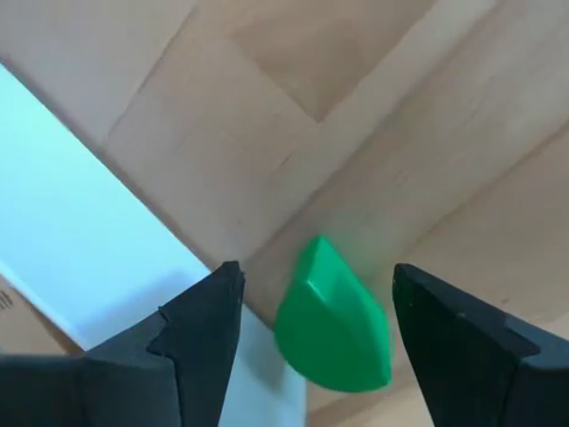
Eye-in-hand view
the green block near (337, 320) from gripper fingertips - 0.4 inches.
